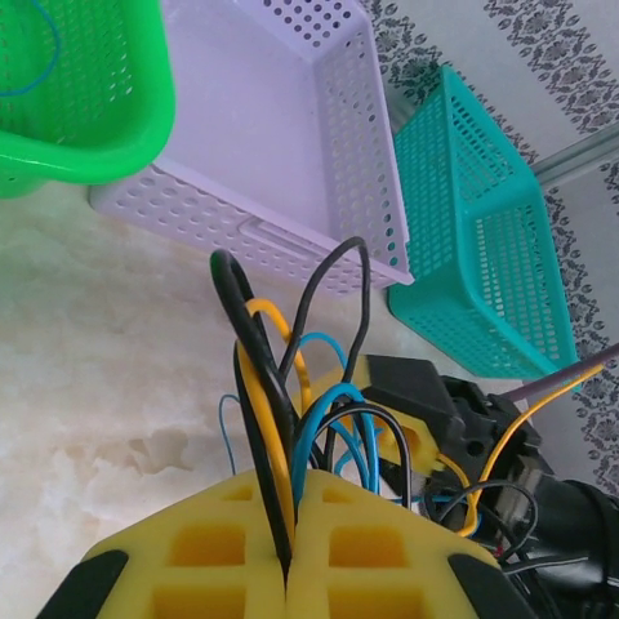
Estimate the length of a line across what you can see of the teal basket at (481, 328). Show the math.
Real size ≈ 33.9 cm
Edge pixels: (435, 90), (492, 376)
Apparent size = √((492 − 435)² + (376 − 90)²) = 292 px
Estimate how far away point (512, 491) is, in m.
0.192
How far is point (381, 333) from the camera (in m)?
0.511
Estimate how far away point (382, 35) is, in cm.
58.9
